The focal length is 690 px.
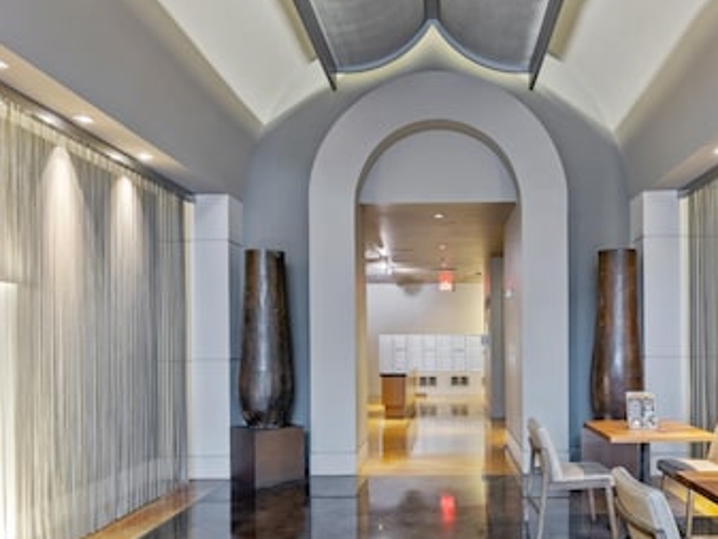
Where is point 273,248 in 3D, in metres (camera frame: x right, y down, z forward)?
(-0.91, -0.21, 7.87)

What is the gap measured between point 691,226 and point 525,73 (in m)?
2.41

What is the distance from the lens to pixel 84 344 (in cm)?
540

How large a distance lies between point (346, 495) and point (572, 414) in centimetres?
266

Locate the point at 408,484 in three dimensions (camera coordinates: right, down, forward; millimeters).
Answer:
(491, 2131, 6633)

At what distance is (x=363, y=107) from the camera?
7331 mm

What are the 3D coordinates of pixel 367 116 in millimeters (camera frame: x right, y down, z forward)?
(122, -1551, 7320)

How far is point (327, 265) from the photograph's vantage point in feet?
23.7

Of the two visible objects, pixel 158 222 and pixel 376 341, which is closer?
pixel 158 222

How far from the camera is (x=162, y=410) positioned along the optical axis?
6616mm

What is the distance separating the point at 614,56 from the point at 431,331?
464 inches

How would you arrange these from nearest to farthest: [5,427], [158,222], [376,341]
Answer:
[5,427], [158,222], [376,341]

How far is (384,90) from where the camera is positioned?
24.1 feet

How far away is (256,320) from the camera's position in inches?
276

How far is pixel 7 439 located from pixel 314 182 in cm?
385

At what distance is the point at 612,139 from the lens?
291 inches

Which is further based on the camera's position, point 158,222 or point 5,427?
point 158,222

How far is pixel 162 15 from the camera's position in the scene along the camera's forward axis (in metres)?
5.40

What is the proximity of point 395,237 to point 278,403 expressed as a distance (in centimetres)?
399

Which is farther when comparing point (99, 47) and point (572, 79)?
point (572, 79)

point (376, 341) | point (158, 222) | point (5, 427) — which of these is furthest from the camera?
point (376, 341)

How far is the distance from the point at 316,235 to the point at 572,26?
3202mm

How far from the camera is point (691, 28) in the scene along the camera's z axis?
16.6 feet
